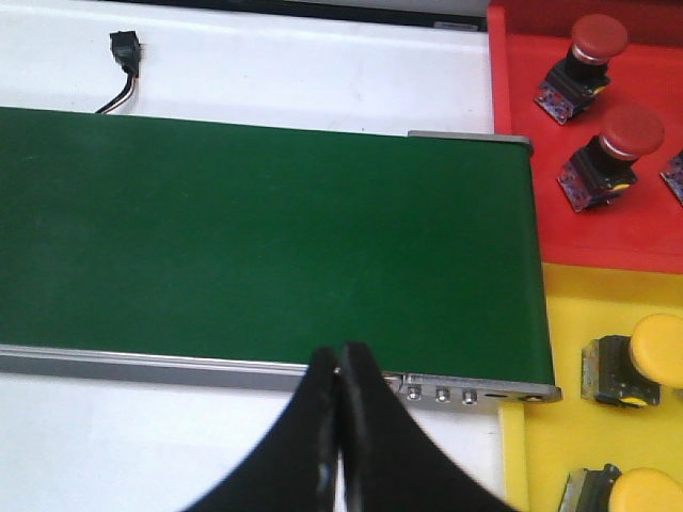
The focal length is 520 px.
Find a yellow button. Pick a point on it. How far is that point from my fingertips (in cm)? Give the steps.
Where the fingertips would meet: at (351, 388), depth ≈ 11.7 cm
Yellow button: at (657, 333), depth ≈ 26.8 cm
Forward = object depth - fingertip depth = 26.8 - 11.7 = 15.1 cm
Right of the fingertips ≈ 15.9 cm
Down from the fingertips ≈ 1.3 cm
Total distance = sqrt(forward^2 + right^2 + down^2) = sqrt(15.1^2 + 15.9^2 + 1.3^2) = 22.0 cm
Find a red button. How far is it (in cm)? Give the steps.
Pixel: (601, 36)
Edge pixels: (572, 36), (626, 36)
Size in the image = 626 - 572 = 54 px
Physical size ≈ 3.6 cm
Distance from the camera = focal length * physical size / size in the image = 520 * 3.6 / 54 = 34.7 cm
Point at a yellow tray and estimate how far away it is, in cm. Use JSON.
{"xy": [574, 432], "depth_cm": 31.9}
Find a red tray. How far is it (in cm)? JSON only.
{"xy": [634, 234], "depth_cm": 37.8}
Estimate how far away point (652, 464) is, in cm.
31.1
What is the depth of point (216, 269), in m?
0.289
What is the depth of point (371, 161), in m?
0.321
